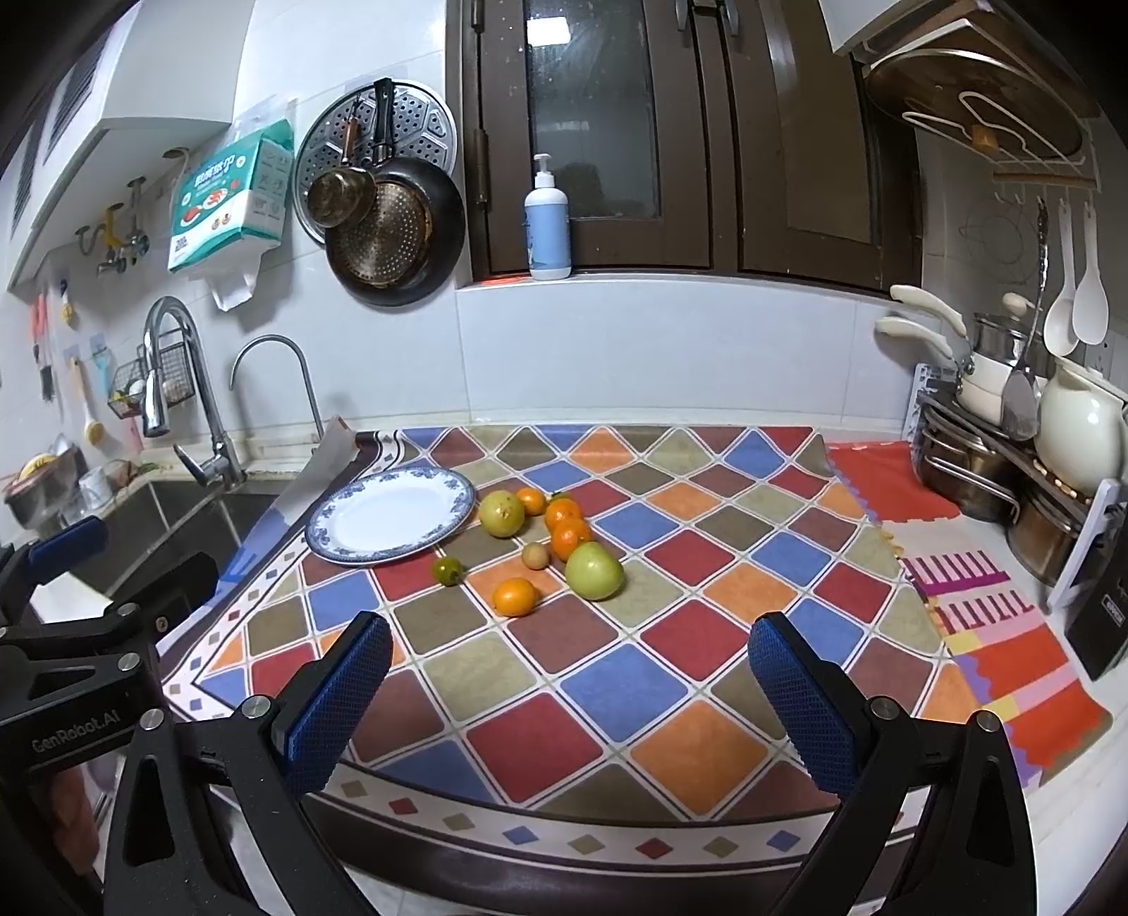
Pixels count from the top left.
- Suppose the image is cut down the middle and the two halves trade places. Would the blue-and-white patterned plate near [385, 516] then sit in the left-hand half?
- no
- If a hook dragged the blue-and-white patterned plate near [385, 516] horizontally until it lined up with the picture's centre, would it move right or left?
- right
